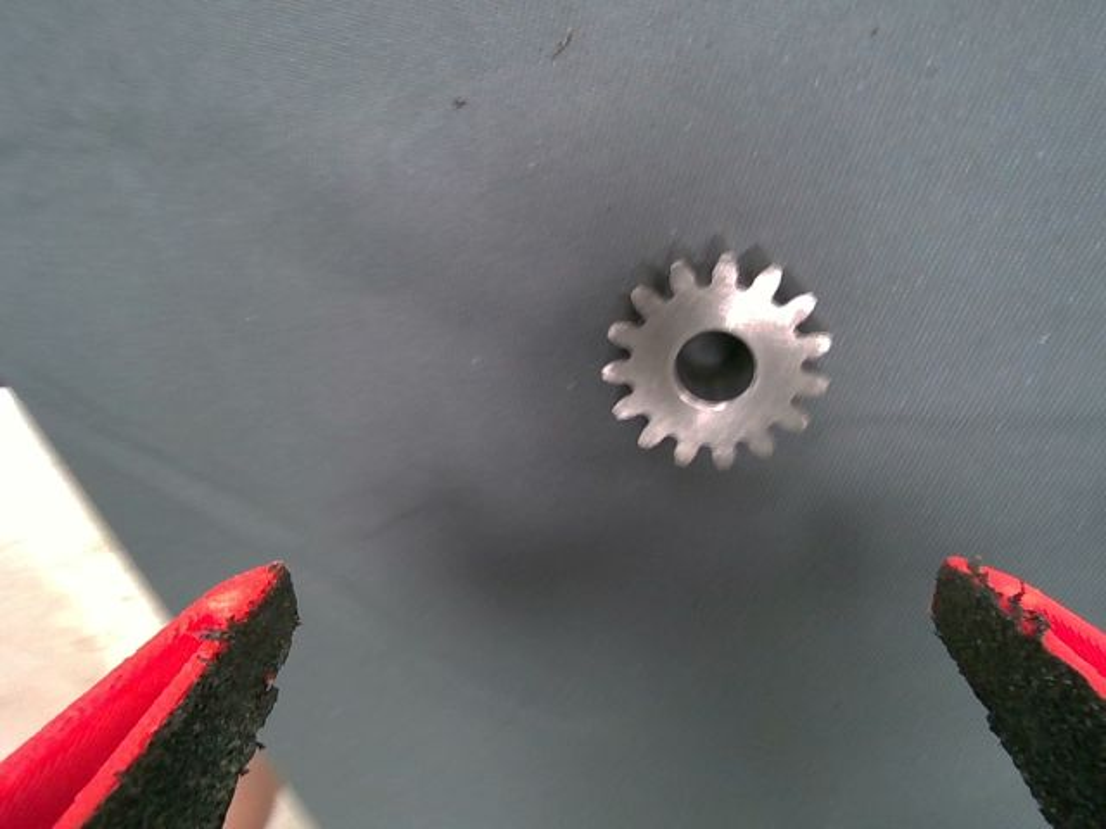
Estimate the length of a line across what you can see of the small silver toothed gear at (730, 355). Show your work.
Physical size: about 3.2 cm
Edge pixels: (629, 387), (806, 333)
Size in the image = sqrt((806 - 629)^2 + (387 - 333)^2) = 185 px
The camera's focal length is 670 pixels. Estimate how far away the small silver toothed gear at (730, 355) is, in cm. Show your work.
Depth = focal length * physical size / size in the image = 670 * 3.2 / 185 = 11.6 cm
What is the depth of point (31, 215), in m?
0.158
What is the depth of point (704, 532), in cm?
16.4
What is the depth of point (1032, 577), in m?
0.154
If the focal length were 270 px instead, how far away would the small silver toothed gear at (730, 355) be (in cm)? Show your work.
Depth = focal length * physical size / size in the image = 270 * 3.2 / 185 = 4.7 cm
